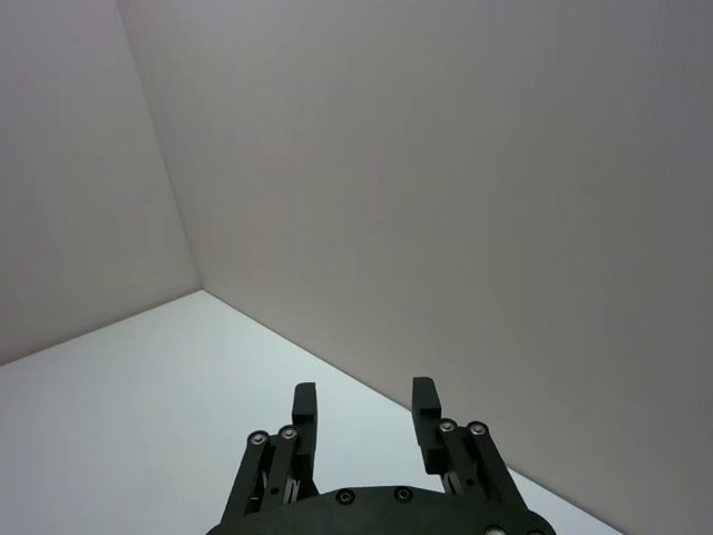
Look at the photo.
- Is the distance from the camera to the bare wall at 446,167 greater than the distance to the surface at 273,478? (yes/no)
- yes
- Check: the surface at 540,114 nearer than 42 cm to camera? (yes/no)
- yes
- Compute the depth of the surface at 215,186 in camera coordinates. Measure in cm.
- 60.3 cm
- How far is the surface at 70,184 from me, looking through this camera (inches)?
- 24.0 in
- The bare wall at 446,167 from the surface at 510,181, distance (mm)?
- 51 mm
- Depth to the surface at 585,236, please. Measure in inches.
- 10.3 in
